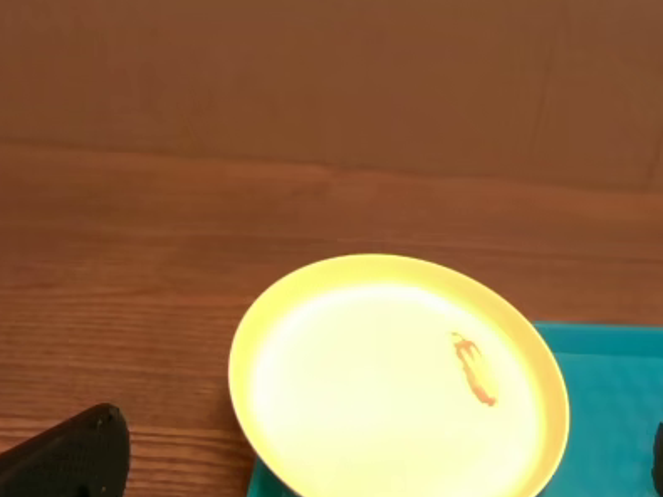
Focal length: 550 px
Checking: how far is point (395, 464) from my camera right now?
Approximately 10.8 in.
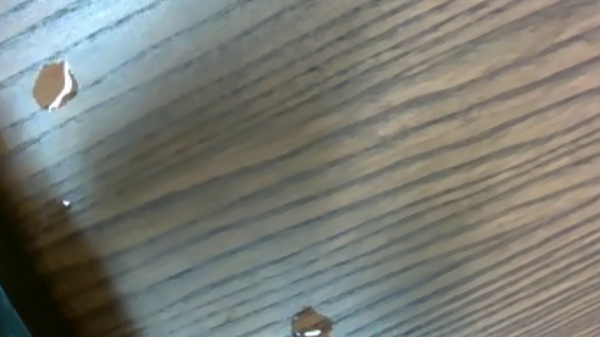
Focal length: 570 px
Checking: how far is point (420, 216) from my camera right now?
Approximately 8.2 in.
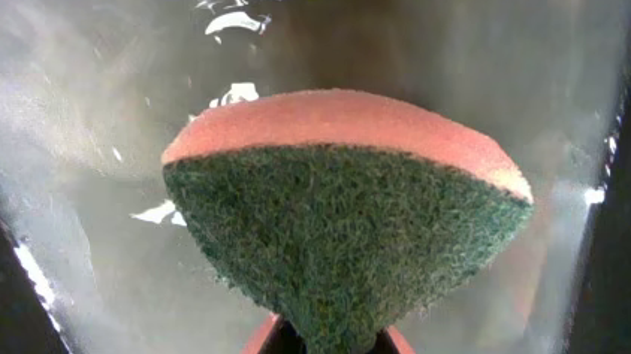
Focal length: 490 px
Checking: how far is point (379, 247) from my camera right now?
Approximately 2.9 in.
